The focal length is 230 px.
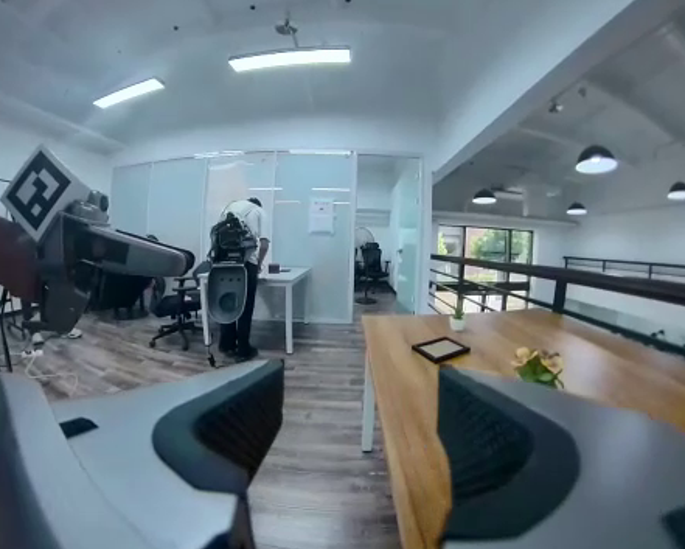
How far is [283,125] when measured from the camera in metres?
2.83

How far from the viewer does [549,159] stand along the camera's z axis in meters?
3.75

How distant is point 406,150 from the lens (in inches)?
111.84

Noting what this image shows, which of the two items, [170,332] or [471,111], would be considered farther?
[170,332]

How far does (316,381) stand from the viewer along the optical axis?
1818mm

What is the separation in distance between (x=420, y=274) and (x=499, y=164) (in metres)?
3.88

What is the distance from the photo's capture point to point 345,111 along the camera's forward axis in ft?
9.10

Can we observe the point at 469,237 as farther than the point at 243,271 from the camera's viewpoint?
Yes

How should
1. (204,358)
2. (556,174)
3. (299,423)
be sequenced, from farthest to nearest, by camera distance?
(556,174) → (204,358) → (299,423)

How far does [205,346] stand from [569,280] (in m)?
3.06

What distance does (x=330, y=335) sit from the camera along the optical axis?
2794mm

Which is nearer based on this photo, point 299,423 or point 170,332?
point 299,423

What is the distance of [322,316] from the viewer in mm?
3207

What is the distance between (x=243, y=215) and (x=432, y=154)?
2.57 metres

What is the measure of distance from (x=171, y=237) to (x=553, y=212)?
7.81 metres

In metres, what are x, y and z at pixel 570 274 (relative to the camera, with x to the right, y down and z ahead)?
(1.198, 0.028, 0.926)

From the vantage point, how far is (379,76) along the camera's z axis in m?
2.48

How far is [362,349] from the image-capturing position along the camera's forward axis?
7.982 ft

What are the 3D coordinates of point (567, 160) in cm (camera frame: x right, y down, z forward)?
(496.5, -240.2, 350.0)

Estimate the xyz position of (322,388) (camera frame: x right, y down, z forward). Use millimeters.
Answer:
(-159, 874, 1732)

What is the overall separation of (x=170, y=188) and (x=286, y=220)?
75.44 inches

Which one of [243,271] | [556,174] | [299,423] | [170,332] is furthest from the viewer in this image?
[556,174]

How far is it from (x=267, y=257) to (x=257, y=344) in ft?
3.91
